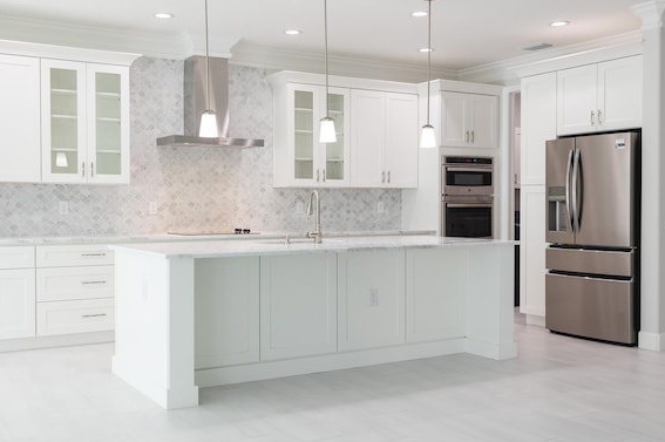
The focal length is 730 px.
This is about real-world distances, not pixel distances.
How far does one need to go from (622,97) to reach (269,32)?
299 centimetres

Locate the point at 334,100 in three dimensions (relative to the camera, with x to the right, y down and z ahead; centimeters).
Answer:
(2, -117, 713)

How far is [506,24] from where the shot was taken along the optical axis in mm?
6136

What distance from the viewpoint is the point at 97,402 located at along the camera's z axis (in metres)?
4.04

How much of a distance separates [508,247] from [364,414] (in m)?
1.93

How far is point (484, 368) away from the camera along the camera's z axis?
16.0 ft

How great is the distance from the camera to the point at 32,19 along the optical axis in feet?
19.5

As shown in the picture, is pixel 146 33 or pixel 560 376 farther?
pixel 146 33

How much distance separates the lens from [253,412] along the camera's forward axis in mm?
3862

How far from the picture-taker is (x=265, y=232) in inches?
271

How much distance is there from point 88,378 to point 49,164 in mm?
1994

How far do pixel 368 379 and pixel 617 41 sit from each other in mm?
4044

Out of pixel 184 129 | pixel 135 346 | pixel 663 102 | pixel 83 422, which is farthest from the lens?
pixel 184 129

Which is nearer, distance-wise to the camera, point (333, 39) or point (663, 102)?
point (663, 102)

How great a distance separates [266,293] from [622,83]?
3.33 m

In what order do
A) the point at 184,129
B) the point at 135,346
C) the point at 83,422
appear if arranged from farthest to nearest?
the point at 184,129
the point at 135,346
the point at 83,422

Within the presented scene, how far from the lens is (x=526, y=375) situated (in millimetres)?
4668

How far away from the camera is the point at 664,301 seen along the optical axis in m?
5.58

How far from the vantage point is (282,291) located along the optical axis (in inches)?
182

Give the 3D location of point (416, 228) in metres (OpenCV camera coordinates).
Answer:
(0.89, 0.07, 7.76)

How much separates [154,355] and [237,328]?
559 mm

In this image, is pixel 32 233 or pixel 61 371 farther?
pixel 32 233

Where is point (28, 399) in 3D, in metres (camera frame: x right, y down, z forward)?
(-1.72, 1.01, 4.14)
